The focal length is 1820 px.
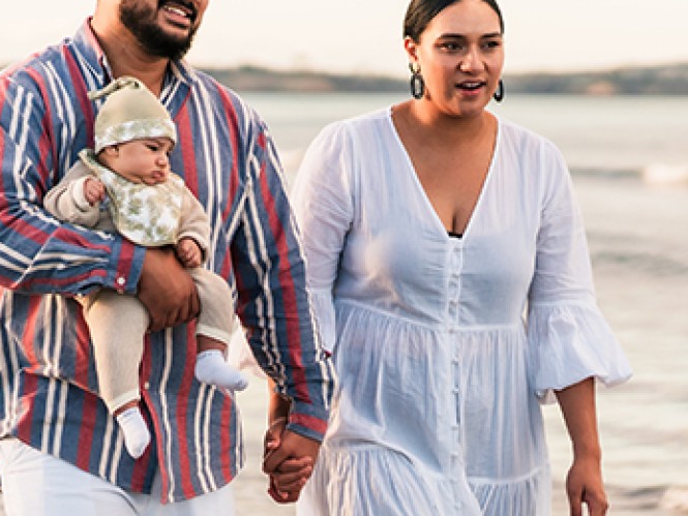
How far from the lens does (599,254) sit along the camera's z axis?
22.2 m

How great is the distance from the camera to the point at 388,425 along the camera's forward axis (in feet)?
13.7

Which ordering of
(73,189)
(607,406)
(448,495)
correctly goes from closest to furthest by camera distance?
(73,189) → (448,495) → (607,406)

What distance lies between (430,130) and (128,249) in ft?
4.45

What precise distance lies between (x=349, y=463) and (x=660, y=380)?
7.68m

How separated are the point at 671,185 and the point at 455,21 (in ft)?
106

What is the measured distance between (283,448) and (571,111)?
7616 centimetres

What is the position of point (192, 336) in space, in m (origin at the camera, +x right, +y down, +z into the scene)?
(-0.28, 0.14, 3.36)

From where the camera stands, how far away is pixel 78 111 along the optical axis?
3.27m

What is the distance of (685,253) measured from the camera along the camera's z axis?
22.3 metres

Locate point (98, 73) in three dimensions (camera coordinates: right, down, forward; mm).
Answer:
(-445, -335, 3332)

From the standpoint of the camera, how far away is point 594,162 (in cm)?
4215

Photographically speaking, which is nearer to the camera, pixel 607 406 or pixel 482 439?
pixel 482 439

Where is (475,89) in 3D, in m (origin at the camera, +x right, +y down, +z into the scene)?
(0.30, -0.38, 4.12)

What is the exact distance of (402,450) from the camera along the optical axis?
413 cm

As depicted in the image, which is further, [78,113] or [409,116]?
[409,116]

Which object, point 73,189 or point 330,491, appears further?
point 330,491

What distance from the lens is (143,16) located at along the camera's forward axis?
3.32m

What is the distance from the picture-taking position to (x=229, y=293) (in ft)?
11.1

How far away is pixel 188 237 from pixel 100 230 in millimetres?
165

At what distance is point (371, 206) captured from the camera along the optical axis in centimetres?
422

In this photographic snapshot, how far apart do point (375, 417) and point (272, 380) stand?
449 millimetres

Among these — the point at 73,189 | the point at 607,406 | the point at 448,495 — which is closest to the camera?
the point at 73,189
